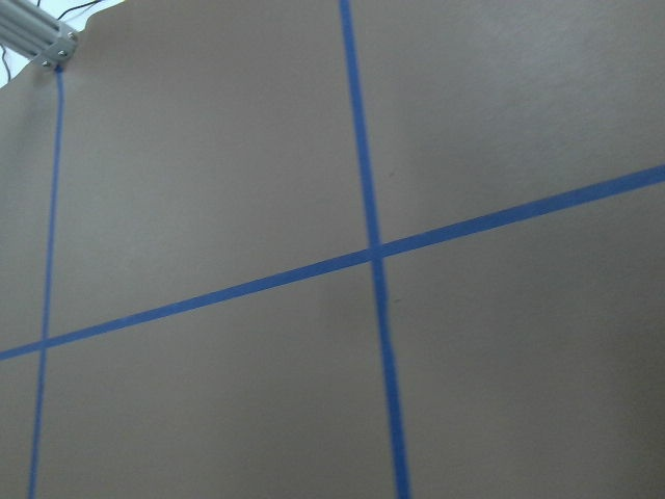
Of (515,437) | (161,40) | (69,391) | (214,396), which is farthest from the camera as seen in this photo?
(161,40)

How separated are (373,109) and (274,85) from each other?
0.106 metres

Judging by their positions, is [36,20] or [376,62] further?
[36,20]

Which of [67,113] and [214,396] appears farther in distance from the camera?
[67,113]

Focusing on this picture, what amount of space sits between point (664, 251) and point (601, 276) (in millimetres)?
37

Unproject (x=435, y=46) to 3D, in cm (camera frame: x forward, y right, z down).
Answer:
(38.4, 8.3, -16.1)

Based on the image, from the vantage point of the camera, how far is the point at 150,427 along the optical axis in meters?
0.385

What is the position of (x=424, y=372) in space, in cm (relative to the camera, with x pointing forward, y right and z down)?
(31.6, 6.0, 8.2)

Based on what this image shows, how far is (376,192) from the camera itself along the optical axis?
1.205 feet

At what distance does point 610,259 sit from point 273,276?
0.770 ft

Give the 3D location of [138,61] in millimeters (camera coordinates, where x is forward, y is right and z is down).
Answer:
(526, -213, -205)

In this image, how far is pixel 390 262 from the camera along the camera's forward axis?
1.137ft

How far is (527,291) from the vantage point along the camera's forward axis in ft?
1.002

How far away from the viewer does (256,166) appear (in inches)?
16.56

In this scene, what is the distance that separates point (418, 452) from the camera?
303 mm

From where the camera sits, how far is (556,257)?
0.305 metres

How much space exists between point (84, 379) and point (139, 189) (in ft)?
0.599

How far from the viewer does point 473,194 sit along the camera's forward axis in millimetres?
337

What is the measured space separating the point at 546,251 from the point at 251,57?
0.321 m

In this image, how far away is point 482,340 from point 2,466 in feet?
1.442

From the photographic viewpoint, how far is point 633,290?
283 mm

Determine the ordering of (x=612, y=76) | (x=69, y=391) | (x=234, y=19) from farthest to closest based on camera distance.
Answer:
(x=234, y=19) > (x=69, y=391) > (x=612, y=76)

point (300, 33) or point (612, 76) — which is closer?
point (612, 76)
